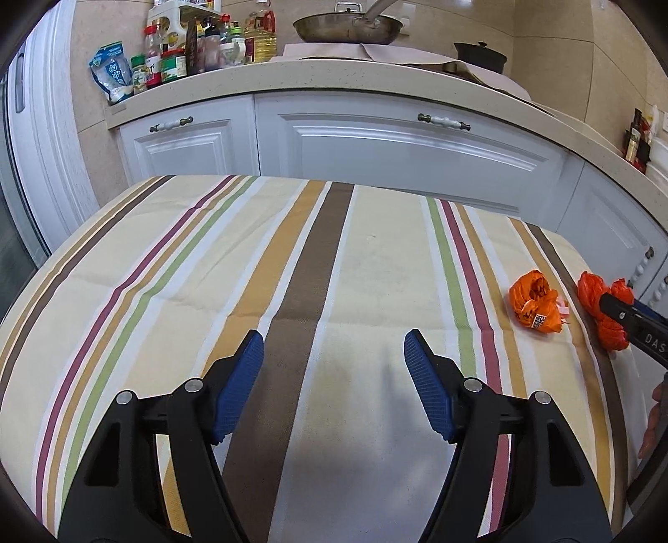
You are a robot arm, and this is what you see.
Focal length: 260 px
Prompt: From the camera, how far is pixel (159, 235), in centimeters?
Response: 23.9 cm

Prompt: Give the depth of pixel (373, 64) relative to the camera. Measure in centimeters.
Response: 35.8 cm

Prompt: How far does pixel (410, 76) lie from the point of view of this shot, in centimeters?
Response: 36.9 cm

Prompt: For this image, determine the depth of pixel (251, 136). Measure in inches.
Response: 18.5 in

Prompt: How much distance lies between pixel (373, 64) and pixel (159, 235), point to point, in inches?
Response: 17.7 in

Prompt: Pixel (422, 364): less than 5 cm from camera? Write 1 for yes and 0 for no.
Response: 0

